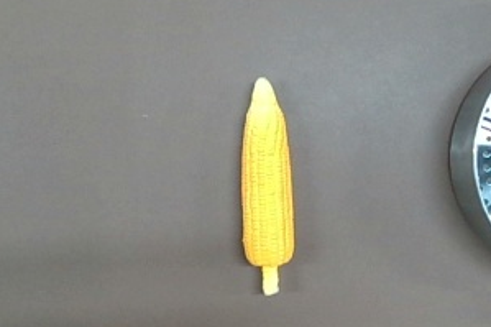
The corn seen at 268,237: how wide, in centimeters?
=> 4.6
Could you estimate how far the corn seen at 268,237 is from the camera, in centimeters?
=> 59.3
